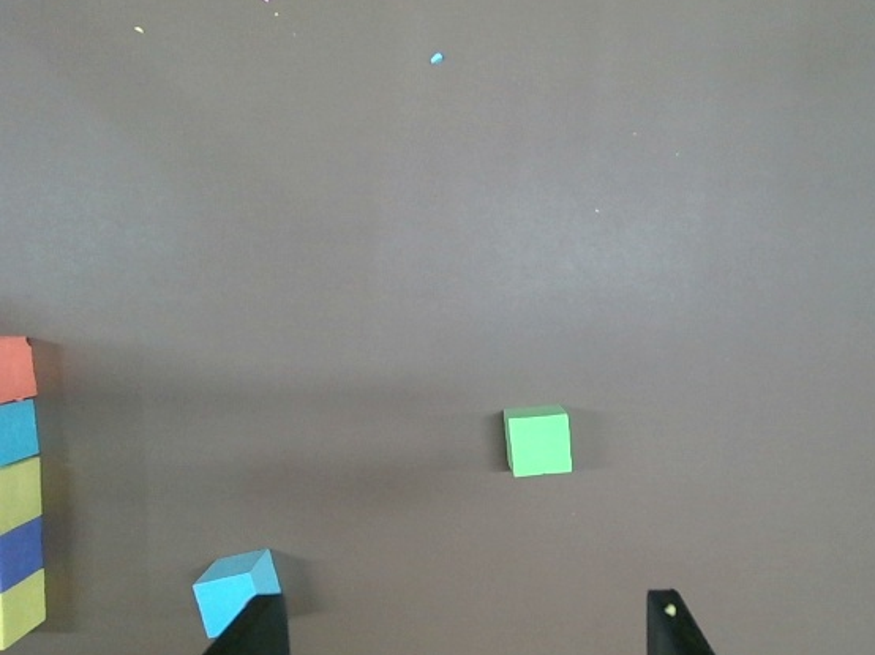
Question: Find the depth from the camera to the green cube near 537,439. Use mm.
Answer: 601

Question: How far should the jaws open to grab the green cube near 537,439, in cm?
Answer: 6.4

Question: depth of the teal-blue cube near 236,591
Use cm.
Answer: 60.1

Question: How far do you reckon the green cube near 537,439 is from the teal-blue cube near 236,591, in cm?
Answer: 33.4

